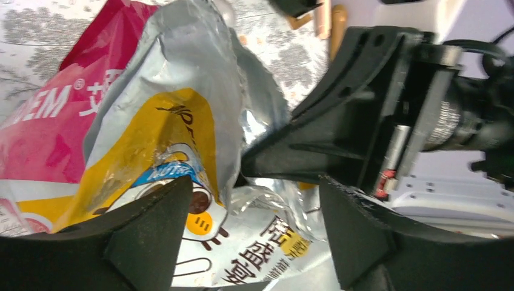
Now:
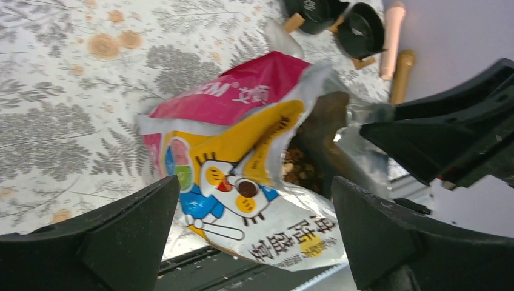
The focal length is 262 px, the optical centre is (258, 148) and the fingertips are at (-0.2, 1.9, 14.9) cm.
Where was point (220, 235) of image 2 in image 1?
[181, 275]
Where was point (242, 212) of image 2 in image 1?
[199, 235]
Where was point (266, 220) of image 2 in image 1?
[230, 236]
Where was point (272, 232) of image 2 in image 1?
[243, 246]
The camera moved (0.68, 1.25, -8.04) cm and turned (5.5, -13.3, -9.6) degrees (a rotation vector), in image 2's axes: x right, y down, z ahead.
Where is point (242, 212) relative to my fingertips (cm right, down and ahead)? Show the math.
Match in image 1: (199, 235)
Lens distortion: small
With the camera's turn undone = (199, 235) rotated by (-5.5, 13.3, 9.6) degrees = (244, 254)
Disparity in y = 254 - 212 = 42 px
Pixels from centre = 254 - 148 = 106 px
Depth = (focal length * move down - pixels from centre * move ahead) / disparity = (262 * 1.25 - 106 * (-8.04)) / 42 = (327.5 - (-852.24)) / 42 = 1179.74 / 42 = 28.1 cm
Right of the camera = (x - centre x) * depth / focal length = (242 - 258) * 28.1 / 262 = -1.7 cm
Down from the camera = (y - centre y) * depth / focal length = (212 - 148) * 28.1 / 262 = 6.9 cm
Offset = (right, down, depth) - fingertips = (-1.7, 6.9, 28.1) - (-0.2, 1.9, 14.9) = (-1.5, 5.0, 13.2) cm
Between the fingers? no
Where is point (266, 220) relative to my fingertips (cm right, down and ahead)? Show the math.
Match in image 1: (230, 236)
Lens distortion: small
With the camera's turn undone = (230, 236) rotated by (-5.5, 13.3, 9.6) degrees = (274, 264)
Disparity in y = 264 - 220 = 44 px
Pixels from centre = 264 - 148 = 116 px
Depth = (focal length * move down - pixels from centre * move ahead) / disparity = (262 * 1.25 - 116 * (-8.04)) / 44 = (327.5 - (-932.64)) / 44 = 1260.14 / 44 = 28.6 cm
Right of the camera = (x - centre x) * depth / focal length = (266 - 258) * 28.6 / 262 = 0.9 cm
Down from the camera = (y - centre y) * depth / focal length = (220 - 148) * 28.6 / 262 = 7.9 cm
Offset = (right, down, depth) - fingertips = (0.9, 7.9, 28.6) - (-0.2, 1.9, 14.9) = (1.1, 6.0, 13.7) cm
Between the fingers? no
